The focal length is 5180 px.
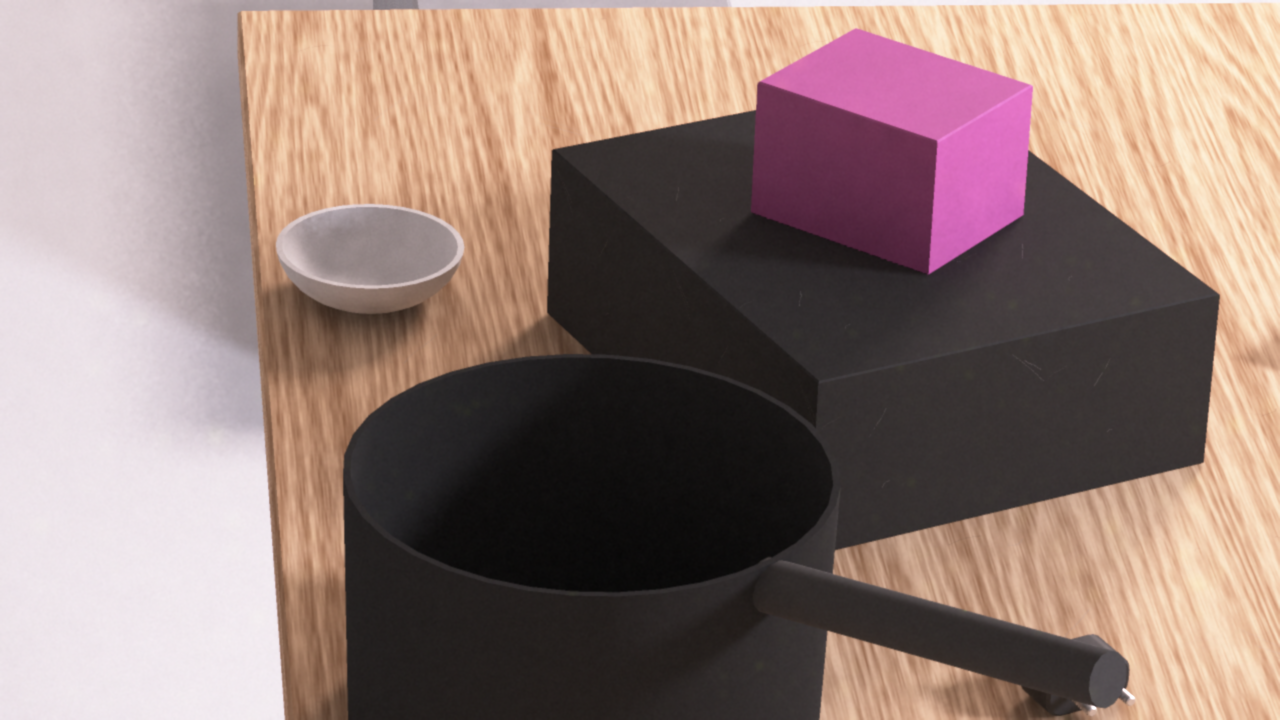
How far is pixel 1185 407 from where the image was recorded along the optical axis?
2319mm

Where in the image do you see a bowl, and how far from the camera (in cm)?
(369,256), 248.2 cm

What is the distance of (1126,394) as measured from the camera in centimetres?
229.9

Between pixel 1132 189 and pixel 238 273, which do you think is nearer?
pixel 1132 189

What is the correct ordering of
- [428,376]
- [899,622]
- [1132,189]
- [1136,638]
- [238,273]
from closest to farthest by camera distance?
[899,622]
[1136,638]
[428,376]
[1132,189]
[238,273]

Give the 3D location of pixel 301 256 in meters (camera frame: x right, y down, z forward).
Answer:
(-0.161, -0.049, 2.465)

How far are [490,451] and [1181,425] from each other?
1.118 ft

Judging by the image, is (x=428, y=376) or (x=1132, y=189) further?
(x=1132, y=189)

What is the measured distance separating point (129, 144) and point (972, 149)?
2304 mm

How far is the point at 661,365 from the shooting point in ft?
7.088

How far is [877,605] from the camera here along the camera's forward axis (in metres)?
1.974

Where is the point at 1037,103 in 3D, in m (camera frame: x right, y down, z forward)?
(0.206, -0.133, 2.677)

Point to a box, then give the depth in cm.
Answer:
(891, 149), 229.1 cm

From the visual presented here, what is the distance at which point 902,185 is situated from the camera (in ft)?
7.528

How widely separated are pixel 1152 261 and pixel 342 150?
0.472 meters

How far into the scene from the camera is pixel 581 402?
7.128ft

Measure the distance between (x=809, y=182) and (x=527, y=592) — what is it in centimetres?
39.3

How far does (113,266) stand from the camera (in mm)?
4317

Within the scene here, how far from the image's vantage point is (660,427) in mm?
2173
